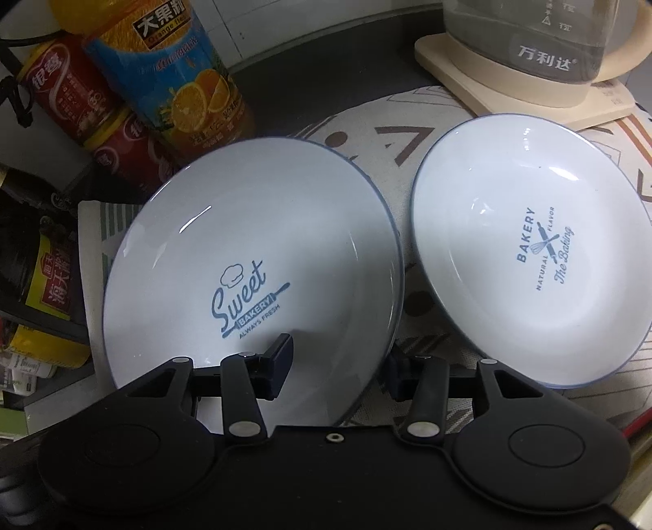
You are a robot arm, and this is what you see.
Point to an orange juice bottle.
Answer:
column 175, row 81
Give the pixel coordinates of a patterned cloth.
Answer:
column 387, row 138
